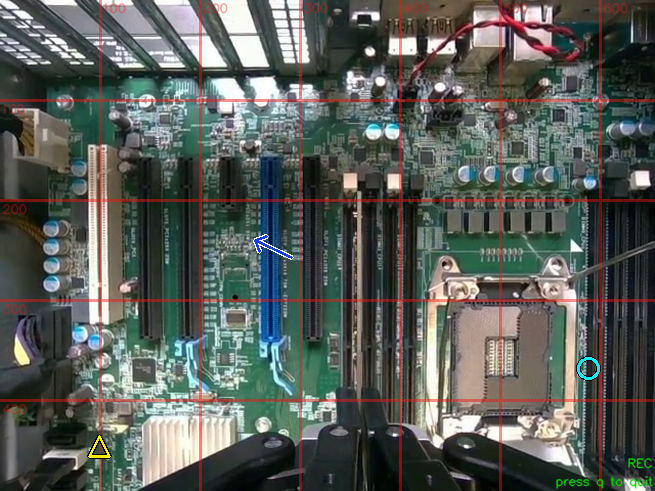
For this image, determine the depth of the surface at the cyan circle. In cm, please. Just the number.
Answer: 20.4
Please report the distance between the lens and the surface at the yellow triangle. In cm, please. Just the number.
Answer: 20.6
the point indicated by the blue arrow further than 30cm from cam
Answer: No
